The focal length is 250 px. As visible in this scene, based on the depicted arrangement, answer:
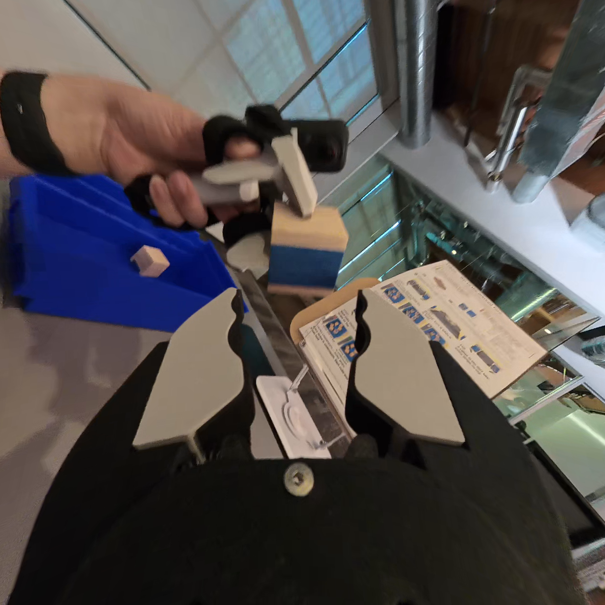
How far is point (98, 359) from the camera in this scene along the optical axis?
11.84 inches

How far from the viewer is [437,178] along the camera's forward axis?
9.454ft

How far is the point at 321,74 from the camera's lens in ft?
8.881

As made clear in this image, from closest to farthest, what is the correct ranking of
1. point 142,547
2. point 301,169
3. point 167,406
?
point 142,547
point 167,406
point 301,169

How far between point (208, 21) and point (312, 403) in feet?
11.139

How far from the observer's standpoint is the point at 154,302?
1.141 feet

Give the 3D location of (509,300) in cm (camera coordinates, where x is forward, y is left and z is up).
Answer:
(399.2, -325.3, 3.7)

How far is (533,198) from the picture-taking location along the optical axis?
2.369 metres

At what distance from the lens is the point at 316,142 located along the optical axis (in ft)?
0.782

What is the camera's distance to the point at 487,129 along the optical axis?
280.3 cm

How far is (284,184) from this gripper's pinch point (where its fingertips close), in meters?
0.064

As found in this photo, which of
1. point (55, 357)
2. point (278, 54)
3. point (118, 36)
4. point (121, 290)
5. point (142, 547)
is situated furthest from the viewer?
point (278, 54)

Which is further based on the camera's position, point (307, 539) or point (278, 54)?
point (278, 54)

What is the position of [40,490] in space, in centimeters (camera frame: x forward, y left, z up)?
(19.7, 20.4, -14.6)

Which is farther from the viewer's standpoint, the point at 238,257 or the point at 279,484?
the point at 238,257

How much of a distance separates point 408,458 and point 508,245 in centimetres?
312.0

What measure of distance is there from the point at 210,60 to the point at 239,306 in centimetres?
303.1

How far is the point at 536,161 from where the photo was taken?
201.3 cm

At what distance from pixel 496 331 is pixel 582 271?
8.490 feet

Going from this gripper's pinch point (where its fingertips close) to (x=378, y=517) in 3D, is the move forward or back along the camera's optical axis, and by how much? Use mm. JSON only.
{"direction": "back", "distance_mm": 100}

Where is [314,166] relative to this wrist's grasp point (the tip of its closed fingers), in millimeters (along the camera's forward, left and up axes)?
(108, -14, 130)

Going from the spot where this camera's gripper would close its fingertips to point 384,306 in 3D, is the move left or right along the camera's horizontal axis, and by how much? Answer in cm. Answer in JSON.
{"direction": "right", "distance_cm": 3.7}

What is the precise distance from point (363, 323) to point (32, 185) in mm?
455

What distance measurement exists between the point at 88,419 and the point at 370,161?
3962 mm

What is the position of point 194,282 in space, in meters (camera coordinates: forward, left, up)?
(0.553, 0.235, 0.043)

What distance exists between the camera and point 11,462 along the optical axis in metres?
0.195

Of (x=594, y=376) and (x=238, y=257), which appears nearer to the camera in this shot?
(x=238, y=257)
